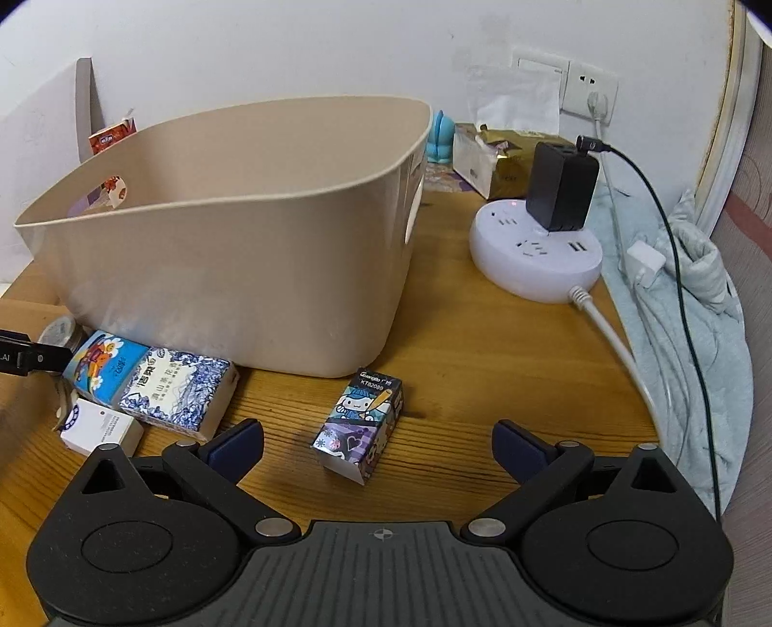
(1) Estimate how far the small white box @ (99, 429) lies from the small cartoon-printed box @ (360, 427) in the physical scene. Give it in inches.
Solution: Best guess: 6.1in.
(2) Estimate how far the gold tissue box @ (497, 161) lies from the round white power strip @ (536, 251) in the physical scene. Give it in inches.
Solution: Best guess: 5.4in.
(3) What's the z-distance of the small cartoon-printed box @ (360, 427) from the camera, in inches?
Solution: Maybe 6.2in.
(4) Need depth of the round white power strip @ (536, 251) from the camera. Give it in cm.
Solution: About 23.9cm.
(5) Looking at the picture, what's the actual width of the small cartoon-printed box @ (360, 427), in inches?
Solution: Something like 1.2in.
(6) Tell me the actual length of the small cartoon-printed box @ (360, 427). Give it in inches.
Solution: About 2.0in, I think.
